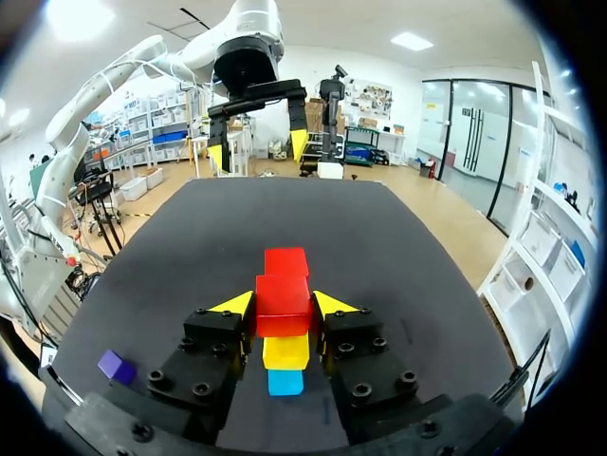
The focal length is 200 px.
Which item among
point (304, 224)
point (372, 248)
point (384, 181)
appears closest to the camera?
point (372, 248)

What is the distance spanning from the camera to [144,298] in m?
0.220

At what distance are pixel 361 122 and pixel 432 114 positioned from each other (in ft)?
6.008

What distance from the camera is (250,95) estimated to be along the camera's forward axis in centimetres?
21.8

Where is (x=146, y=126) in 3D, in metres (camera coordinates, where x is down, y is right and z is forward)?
(-2.165, -3.299, 3.341)

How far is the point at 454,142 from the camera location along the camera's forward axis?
2.870 meters

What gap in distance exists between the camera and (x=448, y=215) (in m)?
2.096

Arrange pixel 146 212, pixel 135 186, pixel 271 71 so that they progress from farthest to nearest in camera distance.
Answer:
pixel 135 186 → pixel 146 212 → pixel 271 71

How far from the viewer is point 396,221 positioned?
42.7 cm

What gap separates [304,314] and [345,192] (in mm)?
501

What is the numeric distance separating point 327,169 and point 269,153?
1.848 meters

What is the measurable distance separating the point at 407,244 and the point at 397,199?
23.9cm

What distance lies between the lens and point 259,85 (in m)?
0.215

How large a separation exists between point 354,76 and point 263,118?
7.205 feet

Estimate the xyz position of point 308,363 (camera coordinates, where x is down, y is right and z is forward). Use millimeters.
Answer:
(150, 19, 173)

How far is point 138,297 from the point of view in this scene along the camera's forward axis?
219 mm

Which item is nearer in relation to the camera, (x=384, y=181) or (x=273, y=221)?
(x=273, y=221)

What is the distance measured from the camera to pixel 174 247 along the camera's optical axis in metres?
0.327

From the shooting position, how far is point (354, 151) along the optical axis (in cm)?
371.6

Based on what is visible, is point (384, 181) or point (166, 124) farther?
point (166, 124)

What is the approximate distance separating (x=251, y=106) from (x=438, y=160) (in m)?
4.820

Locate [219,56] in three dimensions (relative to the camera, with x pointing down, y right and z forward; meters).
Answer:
(-0.184, -0.079, 0.157)

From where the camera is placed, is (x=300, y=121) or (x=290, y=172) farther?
(x=290, y=172)
